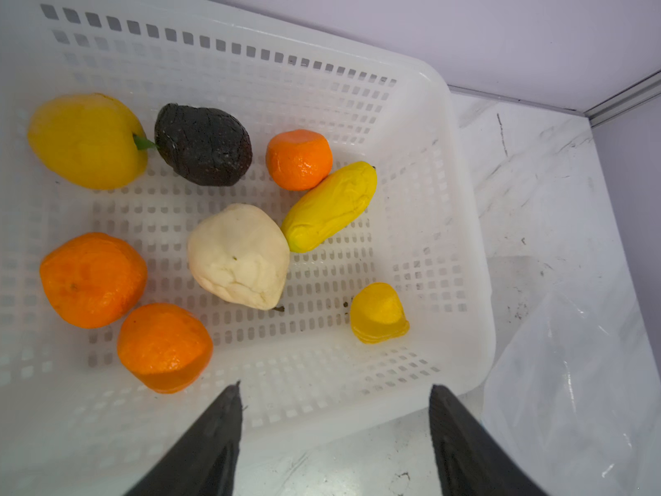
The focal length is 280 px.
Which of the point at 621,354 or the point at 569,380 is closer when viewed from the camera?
the point at 569,380

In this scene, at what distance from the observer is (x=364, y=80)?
23.7cm

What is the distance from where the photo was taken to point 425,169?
25.4 centimetres

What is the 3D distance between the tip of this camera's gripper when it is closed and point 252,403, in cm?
12.1

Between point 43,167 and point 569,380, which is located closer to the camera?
point 43,167

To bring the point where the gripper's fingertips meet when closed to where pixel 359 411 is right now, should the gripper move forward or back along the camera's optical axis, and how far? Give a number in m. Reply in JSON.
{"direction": "forward", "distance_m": 0.086}

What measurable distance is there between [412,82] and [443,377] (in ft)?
0.77

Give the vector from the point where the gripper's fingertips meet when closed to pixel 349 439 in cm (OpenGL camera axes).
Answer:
(1.7, -12.6, -18.2)

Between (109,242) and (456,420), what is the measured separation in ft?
0.76

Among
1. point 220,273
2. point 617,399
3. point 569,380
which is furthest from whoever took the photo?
point 617,399

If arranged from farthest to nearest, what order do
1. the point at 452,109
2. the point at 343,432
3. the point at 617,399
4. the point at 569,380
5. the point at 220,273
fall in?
the point at 617,399 → the point at 569,380 → the point at 452,109 → the point at 220,273 → the point at 343,432

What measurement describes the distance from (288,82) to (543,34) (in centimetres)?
37.8

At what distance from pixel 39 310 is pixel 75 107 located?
0.432 feet

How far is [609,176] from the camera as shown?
1.832ft

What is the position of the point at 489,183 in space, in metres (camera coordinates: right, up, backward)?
(0.240, 0.091, -0.411)

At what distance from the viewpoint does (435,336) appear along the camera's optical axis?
26.0 centimetres

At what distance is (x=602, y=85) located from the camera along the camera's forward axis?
0.50m

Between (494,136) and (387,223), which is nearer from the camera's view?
(387,223)

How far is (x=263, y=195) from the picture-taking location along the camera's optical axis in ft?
0.93

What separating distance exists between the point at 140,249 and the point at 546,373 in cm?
51.4

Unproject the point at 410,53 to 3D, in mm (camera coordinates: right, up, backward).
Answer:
(107, 241, -363)

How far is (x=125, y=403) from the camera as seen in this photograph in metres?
0.20

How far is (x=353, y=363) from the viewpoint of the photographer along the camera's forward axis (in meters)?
0.24

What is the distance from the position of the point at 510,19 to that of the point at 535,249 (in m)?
0.30

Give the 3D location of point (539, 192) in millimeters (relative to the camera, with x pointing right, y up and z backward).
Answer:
(349, 86, -450)

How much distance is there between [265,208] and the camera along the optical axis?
0.918 feet

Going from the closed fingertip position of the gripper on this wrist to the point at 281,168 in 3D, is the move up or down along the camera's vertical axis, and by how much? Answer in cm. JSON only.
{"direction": "up", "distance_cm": 11.5}
